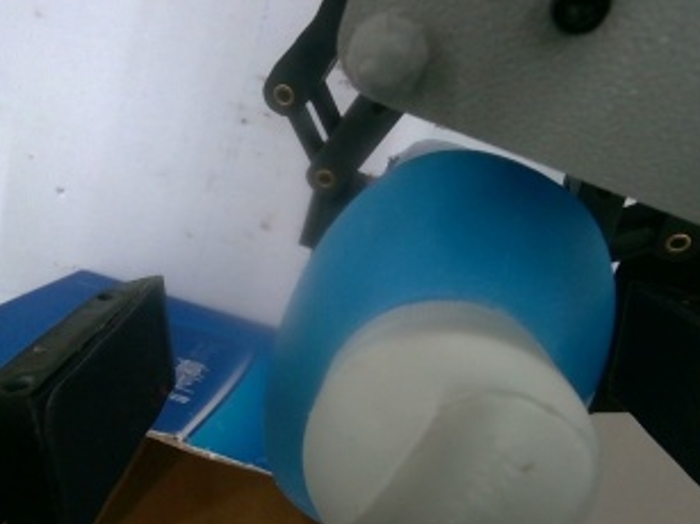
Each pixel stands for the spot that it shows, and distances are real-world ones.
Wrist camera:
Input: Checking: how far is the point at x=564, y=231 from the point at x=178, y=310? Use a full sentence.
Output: The straight-line distance between the point at x=564, y=231 and the point at x=178, y=310 is 33.5 centimetres.
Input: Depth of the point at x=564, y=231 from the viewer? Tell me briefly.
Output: The depth of the point at x=564, y=231 is 6.6 centimetres.
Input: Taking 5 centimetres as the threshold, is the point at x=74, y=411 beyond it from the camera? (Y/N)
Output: Y
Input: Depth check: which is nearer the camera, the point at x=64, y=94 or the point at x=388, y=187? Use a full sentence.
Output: Looking at the point at x=64, y=94 and the point at x=388, y=187, the camera sits closer to the point at x=388, y=187.
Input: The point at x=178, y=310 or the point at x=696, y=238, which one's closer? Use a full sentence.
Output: Out of the point at x=696, y=238 and the point at x=178, y=310, closest to the camera is the point at x=696, y=238.
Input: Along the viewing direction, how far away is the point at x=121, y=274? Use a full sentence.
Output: The camera sees the point at x=121, y=274 at a depth of 38.0 centimetres.
